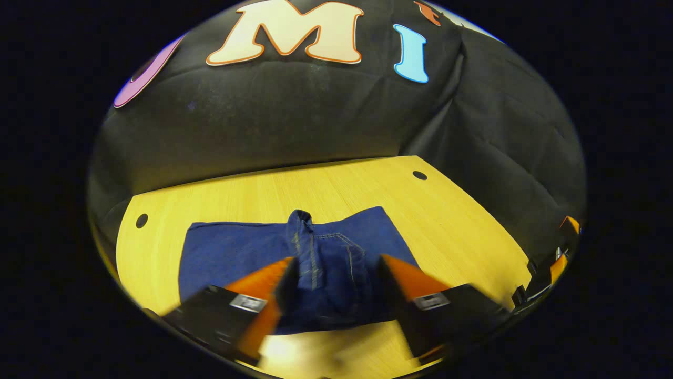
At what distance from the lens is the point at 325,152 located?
18.39 inches

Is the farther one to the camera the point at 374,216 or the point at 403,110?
the point at 403,110

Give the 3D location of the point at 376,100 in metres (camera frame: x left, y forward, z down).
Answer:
(-0.112, 0.394, -0.293)

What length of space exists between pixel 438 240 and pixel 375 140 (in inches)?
15.10

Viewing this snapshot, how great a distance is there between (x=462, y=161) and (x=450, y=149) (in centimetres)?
8.1

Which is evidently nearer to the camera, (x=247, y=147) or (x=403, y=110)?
(x=247, y=147)

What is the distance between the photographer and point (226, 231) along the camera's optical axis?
26.0cm

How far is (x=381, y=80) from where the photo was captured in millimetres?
348

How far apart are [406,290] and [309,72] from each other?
0.422 meters

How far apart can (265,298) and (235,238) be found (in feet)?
0.758

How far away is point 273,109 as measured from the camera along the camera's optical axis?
0.309m

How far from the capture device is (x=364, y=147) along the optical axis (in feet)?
1.680

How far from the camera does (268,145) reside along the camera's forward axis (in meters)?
0.373

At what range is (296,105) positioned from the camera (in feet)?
1.063

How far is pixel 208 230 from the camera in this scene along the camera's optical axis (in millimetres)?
252

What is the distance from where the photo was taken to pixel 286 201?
1.174ft

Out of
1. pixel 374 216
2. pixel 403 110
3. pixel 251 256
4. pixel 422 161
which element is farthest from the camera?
pixel 422 161

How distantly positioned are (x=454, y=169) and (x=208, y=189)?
2.953 feet

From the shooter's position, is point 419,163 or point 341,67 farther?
point 419,163

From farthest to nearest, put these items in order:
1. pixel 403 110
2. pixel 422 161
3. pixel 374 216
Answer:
1. pixel 422 161
2. pixel 403 110
3. pixel 374 216

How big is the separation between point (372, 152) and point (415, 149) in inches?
8.71

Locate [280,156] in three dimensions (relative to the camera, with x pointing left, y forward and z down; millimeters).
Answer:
(146, 413, -107)

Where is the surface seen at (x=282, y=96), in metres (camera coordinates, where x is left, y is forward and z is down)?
(0.117, 0.293, -0.234)
